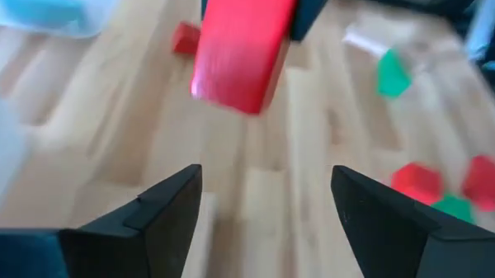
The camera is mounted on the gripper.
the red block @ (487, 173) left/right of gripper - Right
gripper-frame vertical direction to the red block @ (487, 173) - Down
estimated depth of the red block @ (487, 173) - 28.3 centimeters
